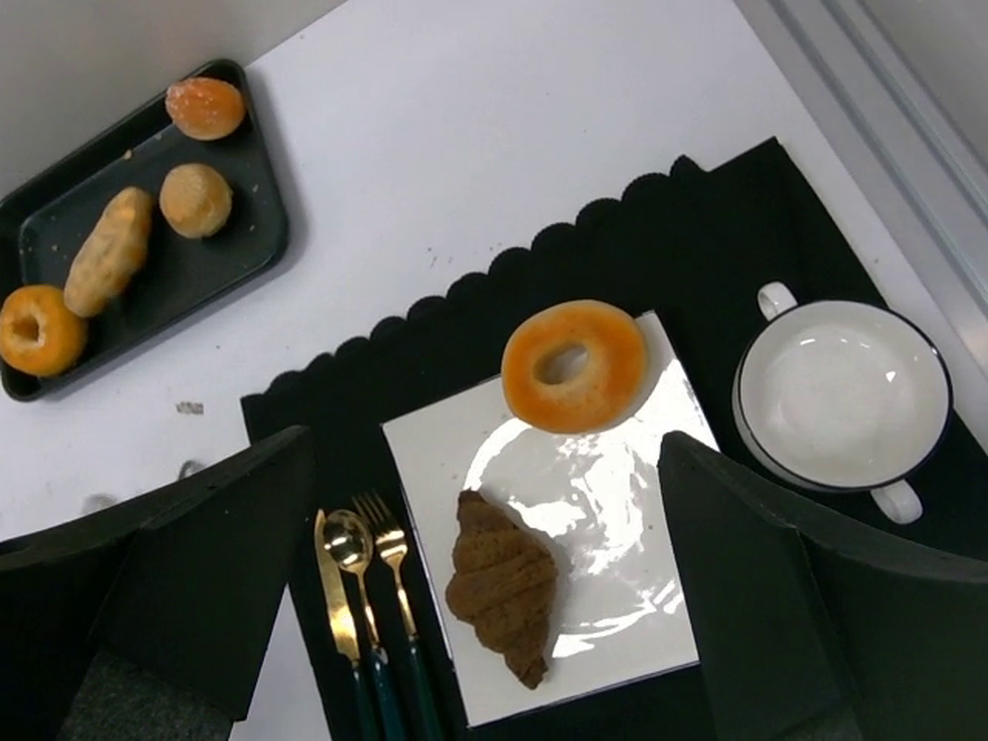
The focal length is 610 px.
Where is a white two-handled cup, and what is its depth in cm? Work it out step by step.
Location: (842, 386)
Edges: (841, 300), (841, 491)
Apparent span = 491 − 300 = 191 px
Actual span ≈ 10.8 cm
Depth = focal length × actual span ÷ apparent span = 610 × 10.8 ÷ 191 = 34.5 cm
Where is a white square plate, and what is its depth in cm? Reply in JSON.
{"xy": [618, 510], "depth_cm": 39.4}
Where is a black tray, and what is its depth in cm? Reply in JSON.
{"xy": [255, 232], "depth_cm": 55.0}
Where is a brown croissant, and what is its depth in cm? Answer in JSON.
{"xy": [502, 584], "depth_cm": 36.9}
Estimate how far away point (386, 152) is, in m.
0.526
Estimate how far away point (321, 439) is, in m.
0.480
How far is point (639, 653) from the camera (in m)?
0.371
